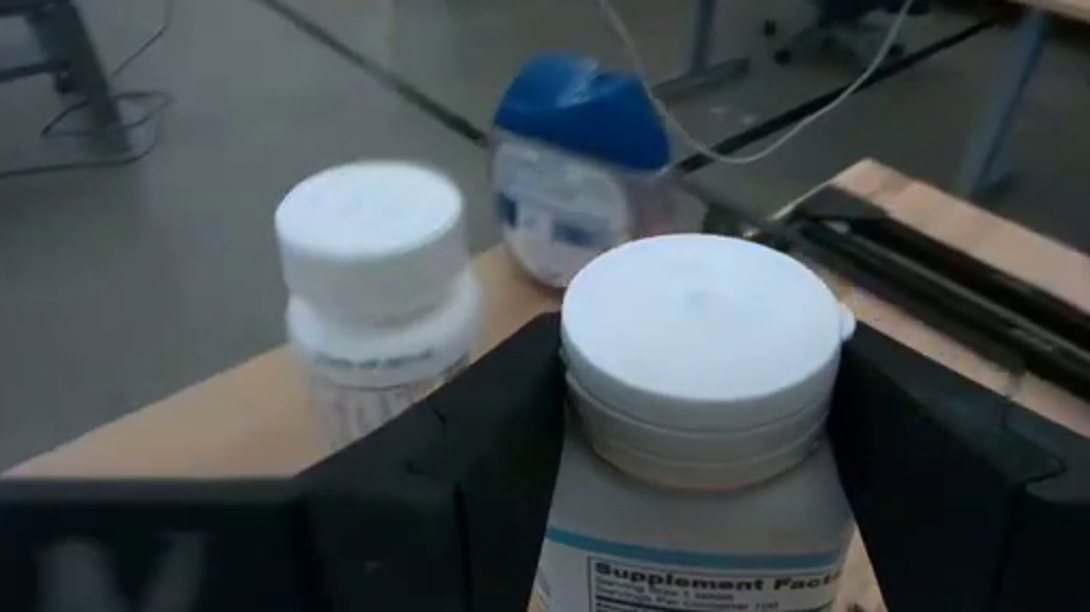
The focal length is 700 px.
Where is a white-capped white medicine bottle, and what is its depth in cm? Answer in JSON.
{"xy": [701, 525], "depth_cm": 9.0}
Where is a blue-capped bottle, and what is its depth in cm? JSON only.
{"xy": [581, 142], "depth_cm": 24.0}
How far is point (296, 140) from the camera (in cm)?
225.5
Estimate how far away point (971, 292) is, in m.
0.542
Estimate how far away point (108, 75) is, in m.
2.492
